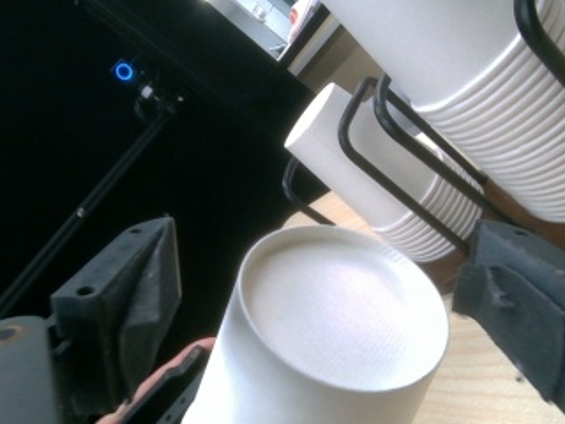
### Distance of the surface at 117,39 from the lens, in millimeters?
~1451 mm

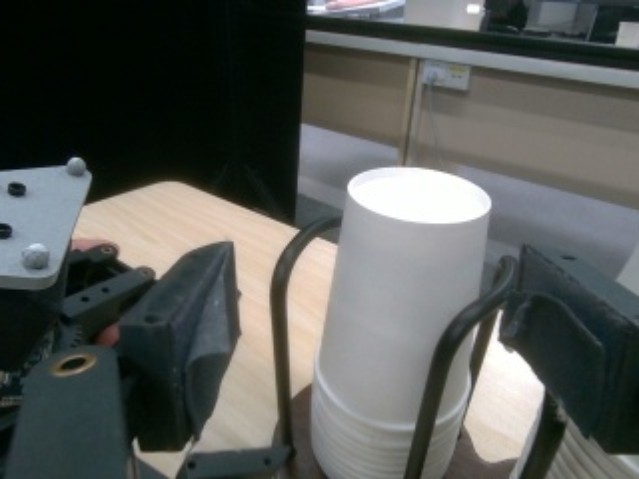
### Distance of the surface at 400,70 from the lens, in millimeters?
~1598 mm

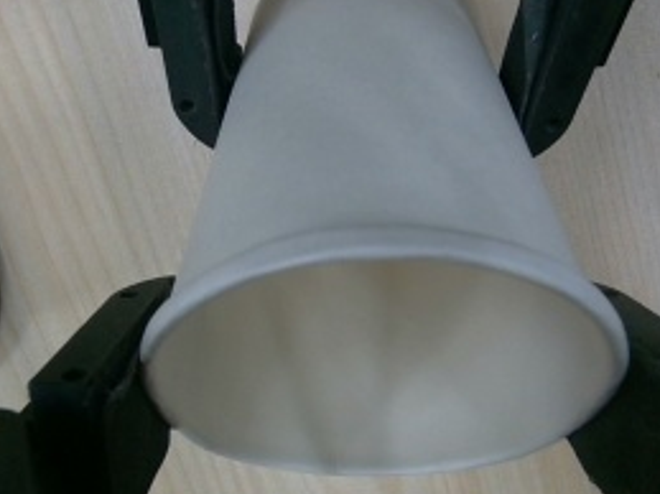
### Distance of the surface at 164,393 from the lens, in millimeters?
~79 mm

